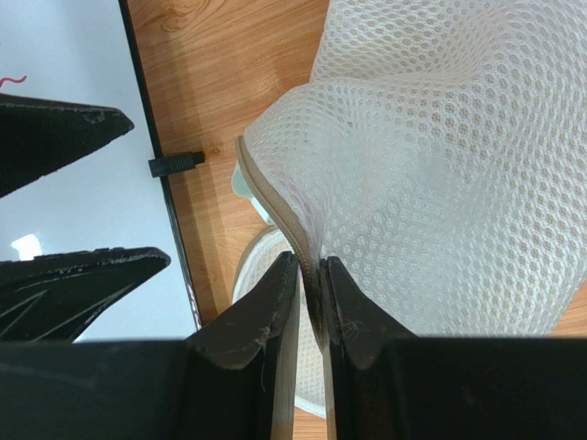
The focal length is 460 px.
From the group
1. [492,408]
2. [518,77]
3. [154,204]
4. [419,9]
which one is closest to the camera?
[492,408]

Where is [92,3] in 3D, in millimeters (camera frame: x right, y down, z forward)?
(-135, -145, 305)

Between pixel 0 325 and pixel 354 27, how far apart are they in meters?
0.177

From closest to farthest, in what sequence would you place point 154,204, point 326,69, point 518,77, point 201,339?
point 201,339
point 518,77
point 326,69
point 154,204

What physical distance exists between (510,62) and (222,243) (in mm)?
257

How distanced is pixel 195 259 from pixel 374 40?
236 millimetres

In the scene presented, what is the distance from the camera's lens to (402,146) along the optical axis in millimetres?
160

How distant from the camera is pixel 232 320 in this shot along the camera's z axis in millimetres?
87

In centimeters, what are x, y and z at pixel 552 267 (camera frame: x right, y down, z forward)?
(9.6, 1.7, 16.5)

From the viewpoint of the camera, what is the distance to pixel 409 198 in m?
0.159

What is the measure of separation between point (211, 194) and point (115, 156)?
73 mm

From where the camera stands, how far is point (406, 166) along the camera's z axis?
0.523ft

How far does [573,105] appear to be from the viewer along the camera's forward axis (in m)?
0.157

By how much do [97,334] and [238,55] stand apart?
23.0 cm

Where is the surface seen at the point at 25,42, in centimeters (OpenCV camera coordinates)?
(-17.7, -11.8, 30.2)

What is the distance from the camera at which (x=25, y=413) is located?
1.27 inches

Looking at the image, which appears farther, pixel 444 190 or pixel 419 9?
pixel 419 9

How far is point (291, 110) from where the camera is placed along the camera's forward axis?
6.77 inches

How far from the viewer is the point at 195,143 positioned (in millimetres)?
348

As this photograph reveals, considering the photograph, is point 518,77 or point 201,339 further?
point 518,77

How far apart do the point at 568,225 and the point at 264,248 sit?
0.215 metres

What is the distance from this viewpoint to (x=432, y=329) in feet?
0.544

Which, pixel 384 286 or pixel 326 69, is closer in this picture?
pixel 384 286
